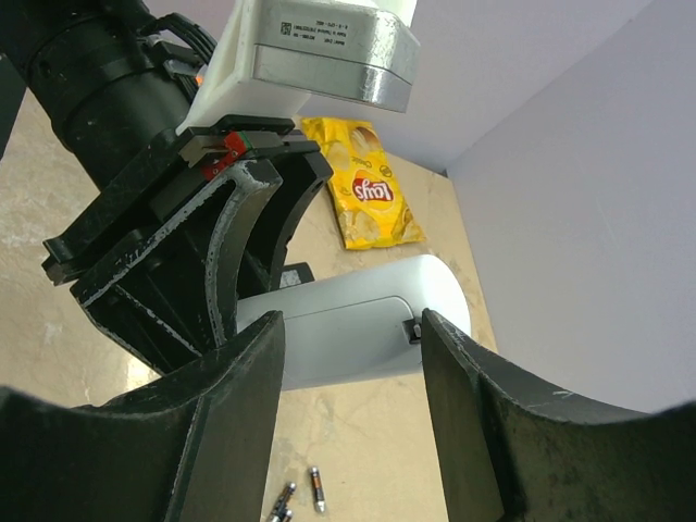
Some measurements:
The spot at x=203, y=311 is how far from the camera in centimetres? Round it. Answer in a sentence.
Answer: The camera is 17 cm from the spot at x=203, y=311.
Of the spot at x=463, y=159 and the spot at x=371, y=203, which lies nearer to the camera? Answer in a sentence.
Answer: It's the spot at x=371, y=203.
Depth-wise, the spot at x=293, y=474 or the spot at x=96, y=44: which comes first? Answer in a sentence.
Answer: That would be the spot at x=96, y=44.
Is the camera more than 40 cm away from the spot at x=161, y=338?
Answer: no
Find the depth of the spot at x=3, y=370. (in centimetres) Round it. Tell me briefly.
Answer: Roughly 34 cm.
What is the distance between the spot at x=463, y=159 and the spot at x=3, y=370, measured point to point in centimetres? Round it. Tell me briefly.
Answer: ~80 cm
